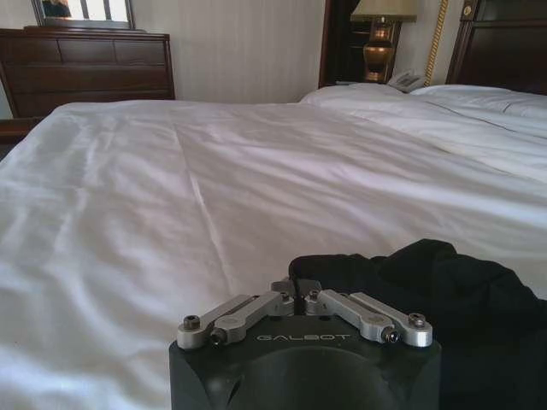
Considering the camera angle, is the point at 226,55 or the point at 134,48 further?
the point at 226,55

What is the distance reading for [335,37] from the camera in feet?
10.803

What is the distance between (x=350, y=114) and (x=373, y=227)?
0.909 m

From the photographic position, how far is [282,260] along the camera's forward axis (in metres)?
0.449

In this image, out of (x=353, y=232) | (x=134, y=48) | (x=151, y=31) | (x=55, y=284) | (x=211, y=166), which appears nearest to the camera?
(x=55, y=284)

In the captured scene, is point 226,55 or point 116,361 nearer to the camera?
point 116,361

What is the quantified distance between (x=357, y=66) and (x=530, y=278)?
3295 millimetres

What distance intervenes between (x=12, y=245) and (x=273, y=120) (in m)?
0.867

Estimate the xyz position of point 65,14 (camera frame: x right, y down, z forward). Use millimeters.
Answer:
(-1640, -1534, 2625)

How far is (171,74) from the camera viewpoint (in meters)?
2.679

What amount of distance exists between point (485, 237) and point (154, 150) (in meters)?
0.698

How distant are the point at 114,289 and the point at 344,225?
0.341 m

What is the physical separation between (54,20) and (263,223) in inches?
121.12

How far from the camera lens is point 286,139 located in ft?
3.035

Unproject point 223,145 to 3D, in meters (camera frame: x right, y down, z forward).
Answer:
(-0.131, -0.166, 0.867)

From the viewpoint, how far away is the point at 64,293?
14.53 inches

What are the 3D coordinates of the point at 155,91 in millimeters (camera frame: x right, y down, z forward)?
(-950, -944, 2676)

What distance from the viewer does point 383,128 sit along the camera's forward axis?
1.112 m

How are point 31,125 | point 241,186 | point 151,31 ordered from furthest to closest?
point 151,31 > point 31,125 > point 241,186

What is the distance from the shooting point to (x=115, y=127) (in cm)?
98.2

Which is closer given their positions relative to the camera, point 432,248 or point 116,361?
point 116,361

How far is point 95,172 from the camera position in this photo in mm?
701

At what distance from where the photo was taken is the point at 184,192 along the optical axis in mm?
612
